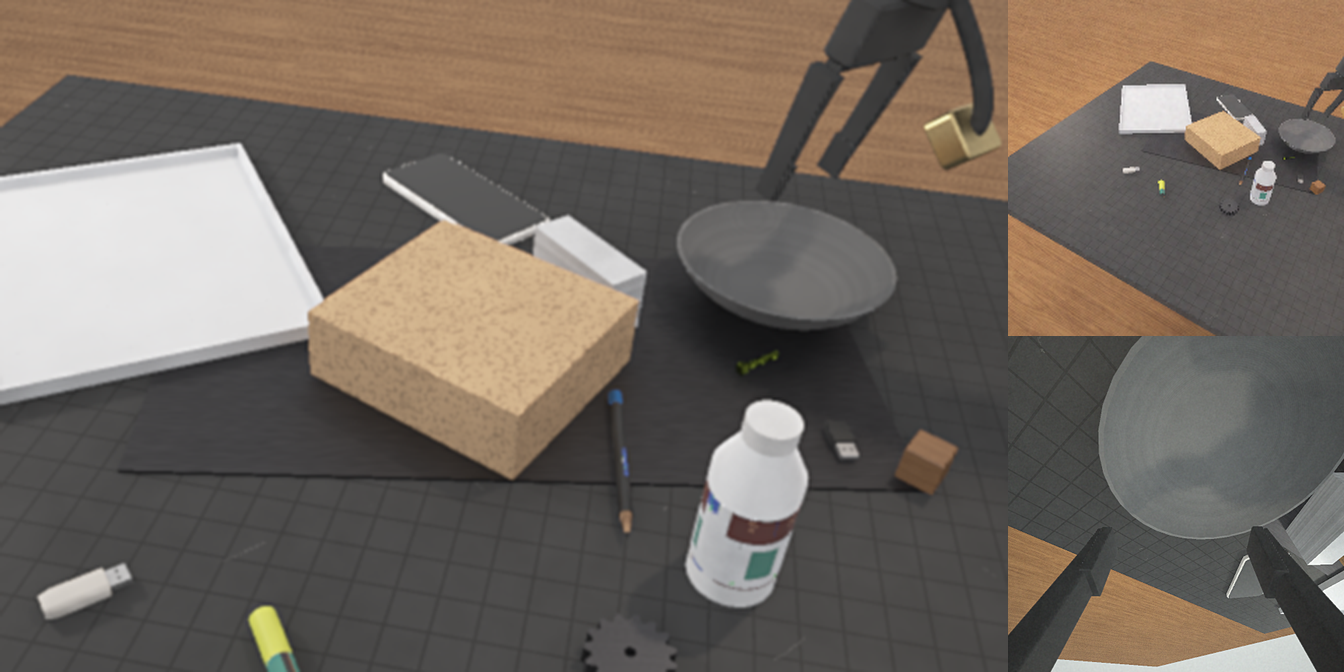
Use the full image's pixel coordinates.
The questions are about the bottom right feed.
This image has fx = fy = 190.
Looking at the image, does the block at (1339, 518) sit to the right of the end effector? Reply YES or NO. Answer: YES.
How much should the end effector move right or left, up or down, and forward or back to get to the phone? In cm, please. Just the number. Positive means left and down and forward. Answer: [-12, 22, 14]
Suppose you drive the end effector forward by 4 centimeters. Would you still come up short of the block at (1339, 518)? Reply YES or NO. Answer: YES.
